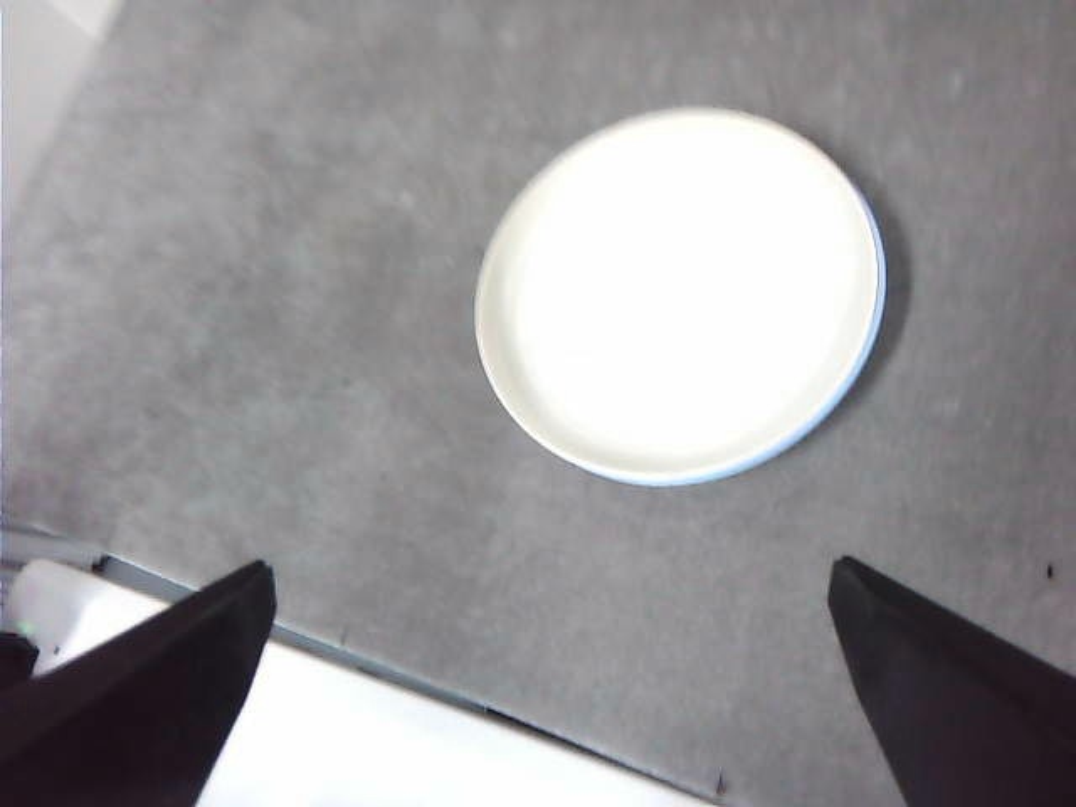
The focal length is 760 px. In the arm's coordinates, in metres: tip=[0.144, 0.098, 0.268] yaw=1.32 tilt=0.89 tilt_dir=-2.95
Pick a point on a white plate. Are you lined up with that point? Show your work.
White plate: at (678, 301)
Where the gripper would land if it went straight down: (819, 678)
Error right in the picture ≈ -0.046 m
Error up in the picture ≈ 0.189 m
Picture right, in the arm's axes = (cos(yaw), sin(yaw)) = (cos(1.32), sin(1.32)) = (0.248, 0.969)
Picture up, in the arm's axes = (-sin(yaw), cos(yaw)) = (-0.969, 0.248)
Move = error right · picture right + error up · picture up = -0.046 · (0.248, 0.969) + 0.189 · (-0.969, 0.248) = (-0.195, 0.002) m
Goal = tip + move = (0.144, 0.098) + (-0.195, 0.002) = (-0.051, 0.100) m
Length of the move = √((-0.195)² + 0.002²) = 0.195 m
Lined up (within 0.02 m)? 0.195 ≥ 0.02, so no
